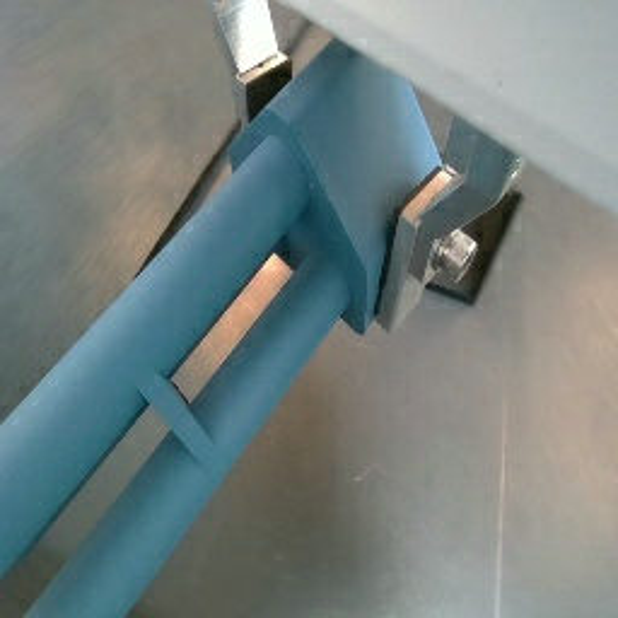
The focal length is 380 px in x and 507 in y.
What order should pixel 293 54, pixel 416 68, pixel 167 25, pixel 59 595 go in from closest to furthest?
pixel 416 68, pixel 59 595, pixel 167 25, pixel 293 54

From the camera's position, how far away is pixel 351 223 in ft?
0.38

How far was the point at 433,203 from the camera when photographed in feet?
0.35

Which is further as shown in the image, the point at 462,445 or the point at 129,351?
the point at 462,445

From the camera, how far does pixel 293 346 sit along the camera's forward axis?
4.65 inches

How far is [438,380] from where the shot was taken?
239 mm

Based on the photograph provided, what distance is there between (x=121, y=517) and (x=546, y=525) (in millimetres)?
210

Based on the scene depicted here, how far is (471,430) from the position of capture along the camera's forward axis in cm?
22.4

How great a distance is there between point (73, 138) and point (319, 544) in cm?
24.3

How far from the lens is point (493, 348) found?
25.2cm

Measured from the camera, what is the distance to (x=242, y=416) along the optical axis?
0.357 ft

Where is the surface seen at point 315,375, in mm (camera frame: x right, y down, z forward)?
(8, 30, 239)

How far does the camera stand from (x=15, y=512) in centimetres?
8.0

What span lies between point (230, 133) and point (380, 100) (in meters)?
0.25

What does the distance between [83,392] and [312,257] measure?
0.243 ft

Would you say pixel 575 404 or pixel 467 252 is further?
pixel 575 404

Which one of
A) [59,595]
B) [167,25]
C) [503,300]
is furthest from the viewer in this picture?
[167,25]

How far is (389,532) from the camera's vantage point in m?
0.20

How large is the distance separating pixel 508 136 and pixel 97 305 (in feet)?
0.80

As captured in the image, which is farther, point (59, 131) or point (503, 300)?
point (503, 300)

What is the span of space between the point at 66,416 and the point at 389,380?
0.19m

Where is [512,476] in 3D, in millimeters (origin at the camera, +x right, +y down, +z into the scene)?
(119, 70, 211)

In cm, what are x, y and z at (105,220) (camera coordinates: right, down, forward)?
(-13.2, -4.6, 25.2)
